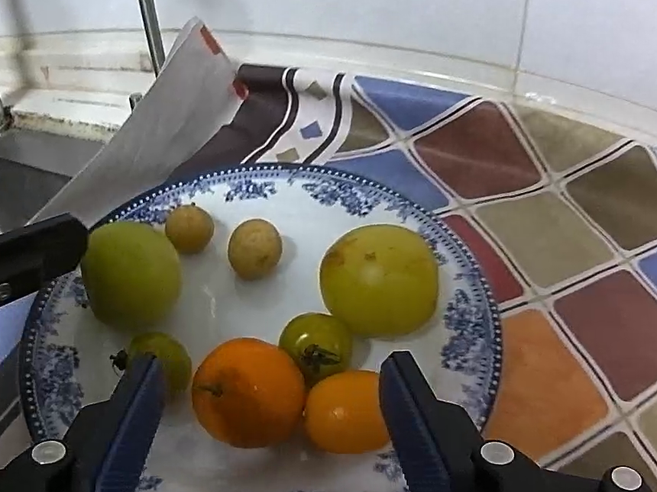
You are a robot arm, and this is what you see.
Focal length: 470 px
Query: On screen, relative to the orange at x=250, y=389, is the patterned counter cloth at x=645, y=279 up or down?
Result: up
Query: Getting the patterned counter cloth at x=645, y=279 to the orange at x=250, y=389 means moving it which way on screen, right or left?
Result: left
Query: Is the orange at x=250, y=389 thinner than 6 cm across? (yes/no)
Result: Yes.
